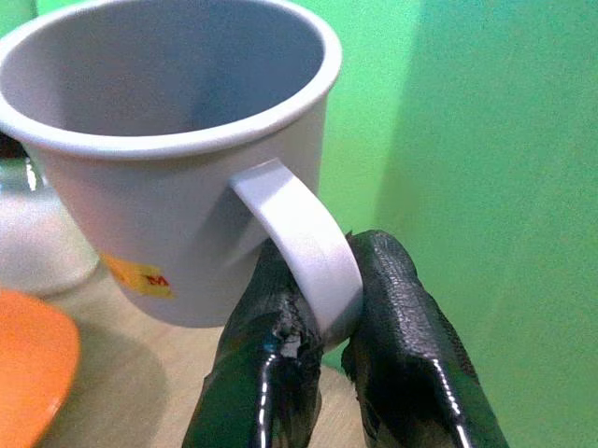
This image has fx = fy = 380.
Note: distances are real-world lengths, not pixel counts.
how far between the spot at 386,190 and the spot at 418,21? The spot at 418,21 lies at a distance from the spot at 386,190 of about 9 cm.
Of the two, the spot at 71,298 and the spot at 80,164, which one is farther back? Between the spot at 71,298 and the spot at 80,164, the more distant from the lens is the spot at 71,298.
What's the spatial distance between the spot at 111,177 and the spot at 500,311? The vector from the spot at 111,177 to the spot at 500,311 has a length of 22 cm.
